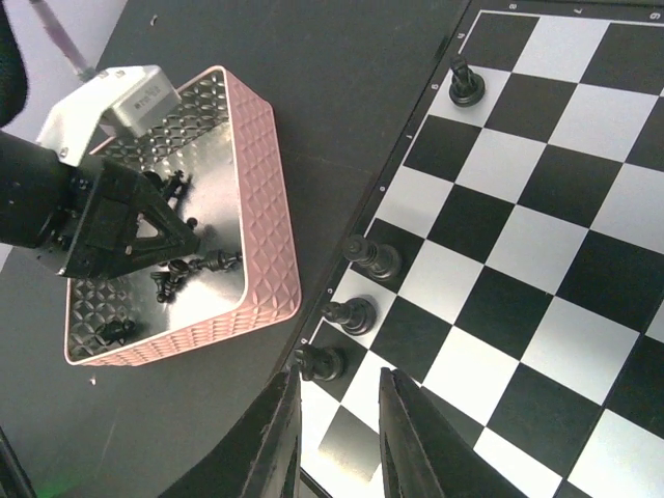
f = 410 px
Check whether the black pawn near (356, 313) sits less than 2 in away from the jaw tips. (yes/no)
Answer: no
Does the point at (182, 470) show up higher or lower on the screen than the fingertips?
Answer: lower
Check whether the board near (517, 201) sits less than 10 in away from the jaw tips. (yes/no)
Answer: yes
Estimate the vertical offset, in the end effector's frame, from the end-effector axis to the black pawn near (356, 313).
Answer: down: 1.8 in
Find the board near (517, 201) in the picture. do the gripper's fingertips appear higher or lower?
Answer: lower
